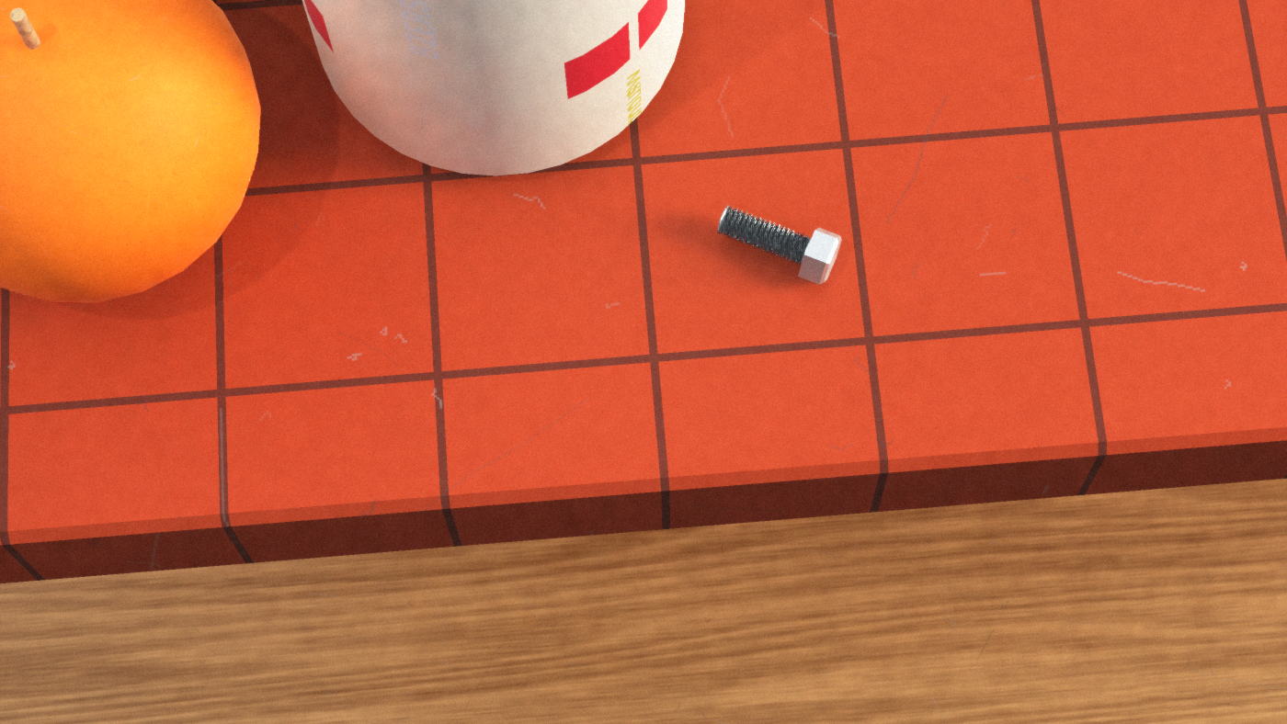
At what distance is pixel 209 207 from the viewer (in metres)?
0.427

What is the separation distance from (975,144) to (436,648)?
64.4cm

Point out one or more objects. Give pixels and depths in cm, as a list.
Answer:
- bolt (784,243): 45.3 cm

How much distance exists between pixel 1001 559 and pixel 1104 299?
63.4cm

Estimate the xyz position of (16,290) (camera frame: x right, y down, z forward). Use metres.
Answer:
(-0.112, -0.013, 0.432)

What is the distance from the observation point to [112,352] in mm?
455

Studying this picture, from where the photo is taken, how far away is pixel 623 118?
1.504 ft

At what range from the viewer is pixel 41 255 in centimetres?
41.7

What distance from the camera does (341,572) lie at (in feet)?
3.546

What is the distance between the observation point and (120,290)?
1.420ft

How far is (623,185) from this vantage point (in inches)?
18.32

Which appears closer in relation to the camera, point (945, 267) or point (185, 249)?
point (185, 249)

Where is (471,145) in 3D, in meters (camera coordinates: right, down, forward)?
(-0.032, -0.040, 0.448)

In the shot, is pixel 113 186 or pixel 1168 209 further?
pixel 1168 209

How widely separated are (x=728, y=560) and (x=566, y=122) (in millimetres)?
651

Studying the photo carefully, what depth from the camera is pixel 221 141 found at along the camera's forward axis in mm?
423

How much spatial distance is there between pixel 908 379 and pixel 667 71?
7.6 cm

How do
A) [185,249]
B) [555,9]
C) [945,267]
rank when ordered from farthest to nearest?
[945,267]
[185,249]
[555,9]
